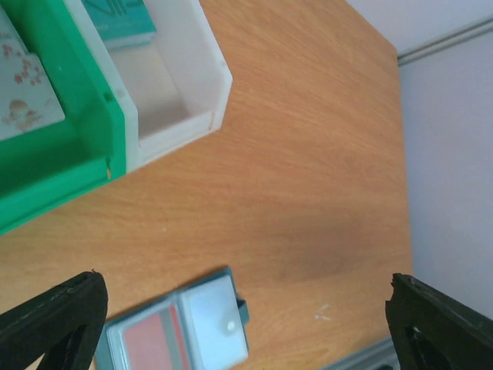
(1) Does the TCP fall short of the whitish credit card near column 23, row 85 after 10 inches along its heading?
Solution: No
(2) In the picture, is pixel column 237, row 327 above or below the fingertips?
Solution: Below
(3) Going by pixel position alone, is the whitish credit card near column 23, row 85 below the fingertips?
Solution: No
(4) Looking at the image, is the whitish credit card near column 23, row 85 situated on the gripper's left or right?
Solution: Left
